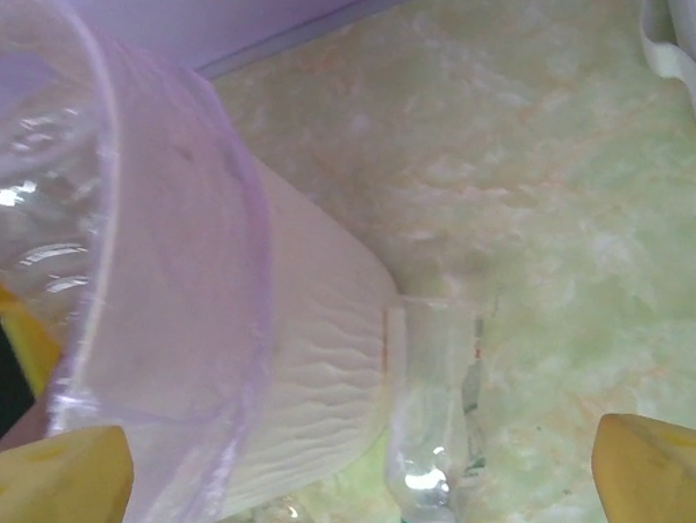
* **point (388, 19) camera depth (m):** 0.498
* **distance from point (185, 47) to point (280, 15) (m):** 0.125
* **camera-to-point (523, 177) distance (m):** 0.404
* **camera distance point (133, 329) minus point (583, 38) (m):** -0.251
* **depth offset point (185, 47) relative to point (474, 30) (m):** 0.145
